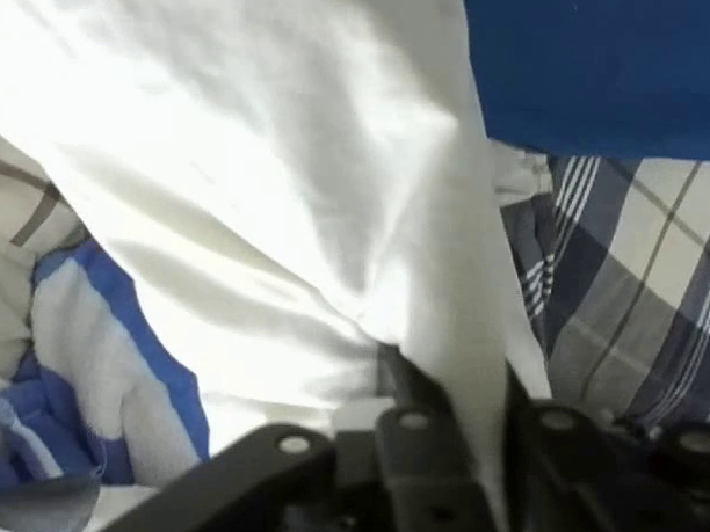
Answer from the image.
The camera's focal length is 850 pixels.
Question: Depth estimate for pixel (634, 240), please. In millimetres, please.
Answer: 903 millimetres

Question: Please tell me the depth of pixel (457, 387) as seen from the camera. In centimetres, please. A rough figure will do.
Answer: 15 centimetres

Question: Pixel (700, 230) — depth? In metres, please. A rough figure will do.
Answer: 0.97 metres

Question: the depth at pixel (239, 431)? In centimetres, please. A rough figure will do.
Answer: 17 centimetres

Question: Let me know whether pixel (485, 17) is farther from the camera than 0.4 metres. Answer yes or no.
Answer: yes

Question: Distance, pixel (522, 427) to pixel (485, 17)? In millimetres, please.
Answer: 516 millimetres

